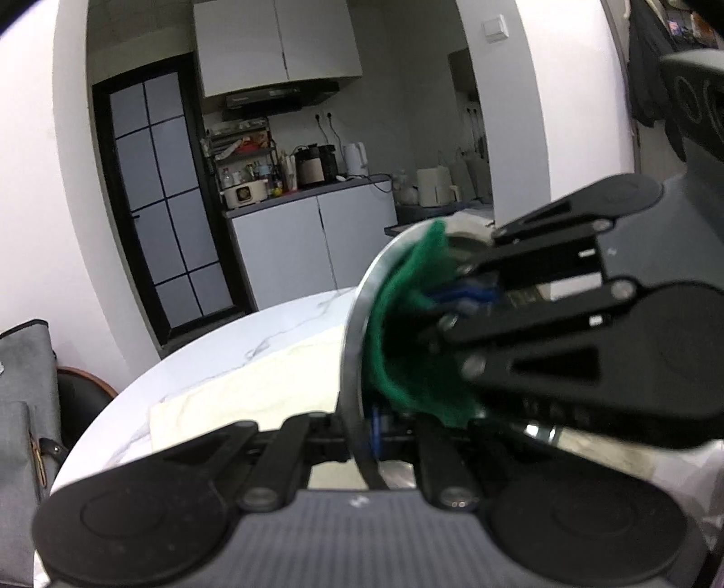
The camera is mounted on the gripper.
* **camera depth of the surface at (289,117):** 6.2 feet
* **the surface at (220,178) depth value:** 5.9 feet
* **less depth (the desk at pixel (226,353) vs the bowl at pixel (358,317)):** the bowl
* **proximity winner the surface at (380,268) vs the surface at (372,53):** the surface at (380,268)
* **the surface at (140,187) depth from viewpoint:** 5.5 feet
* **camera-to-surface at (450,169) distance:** 6.3 feet
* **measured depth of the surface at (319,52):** 4.9 feet
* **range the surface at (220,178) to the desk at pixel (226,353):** 6.0 feet
